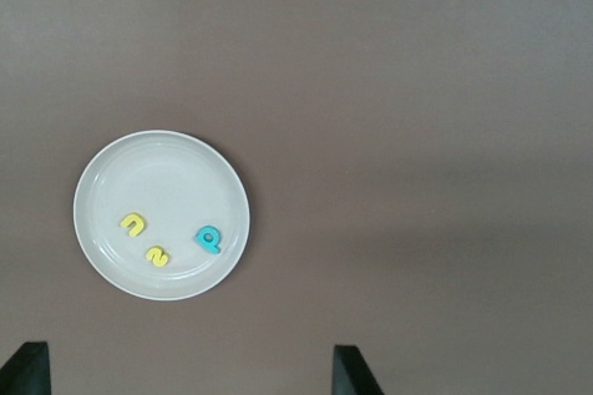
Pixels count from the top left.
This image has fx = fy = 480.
- Euclidean distance to the plate at column 162, row 206 from fingertips (meters): 0.40
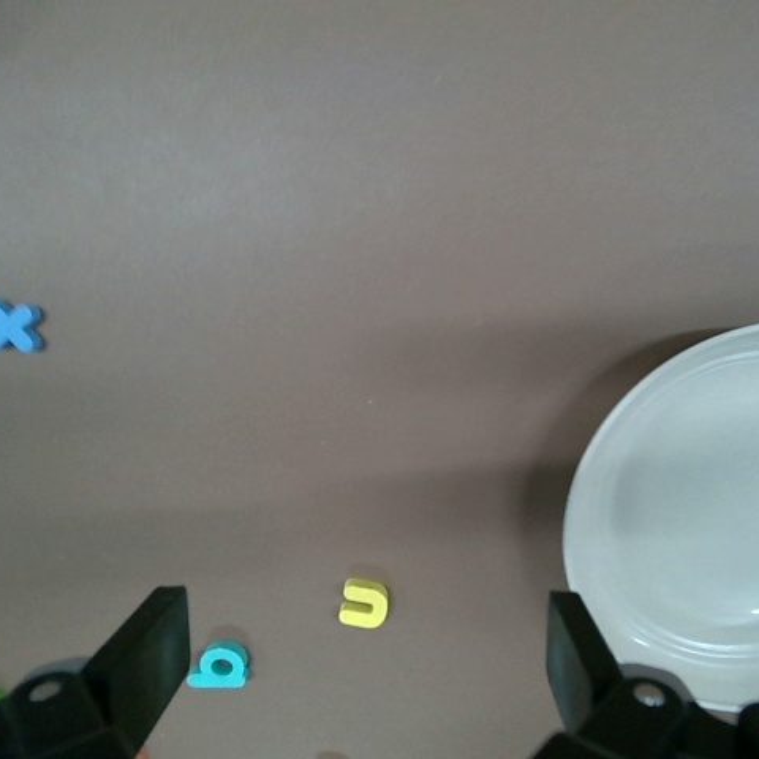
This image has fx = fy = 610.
- Euclidean distance to the plate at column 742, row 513 from fingertips (meters): 0.22
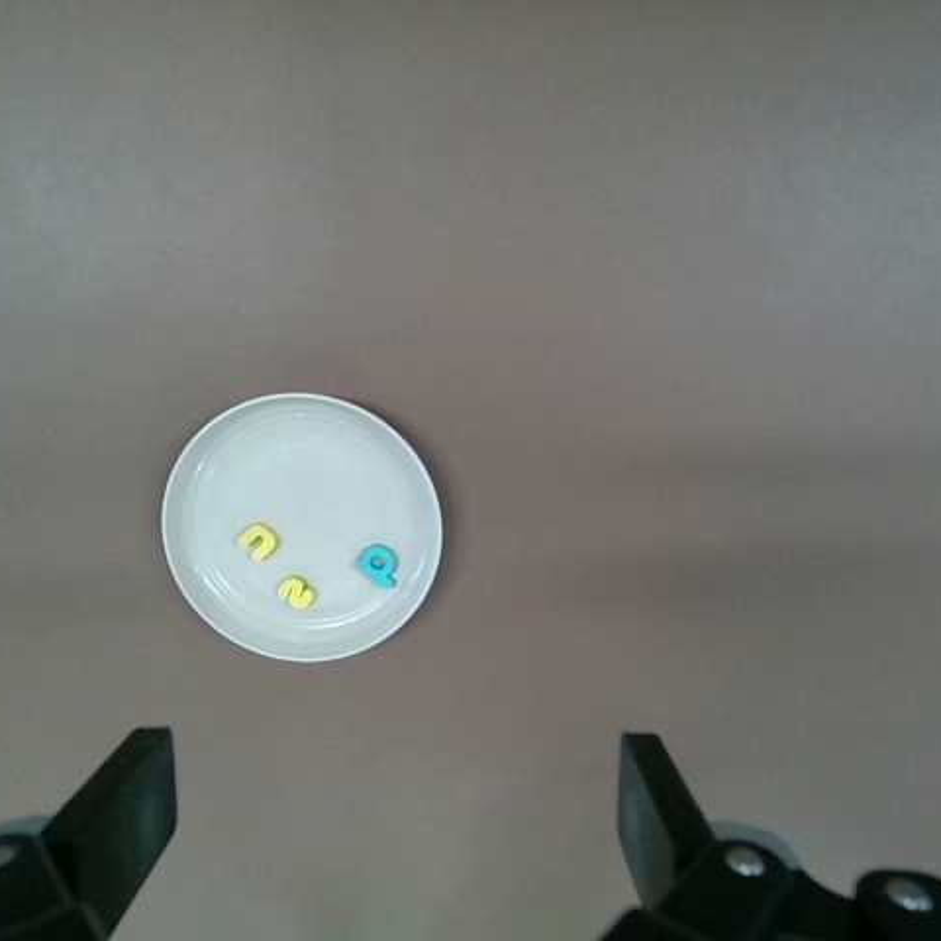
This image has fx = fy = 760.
- Euclidean distance to the plate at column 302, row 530 from fingertips (meters): 0.41
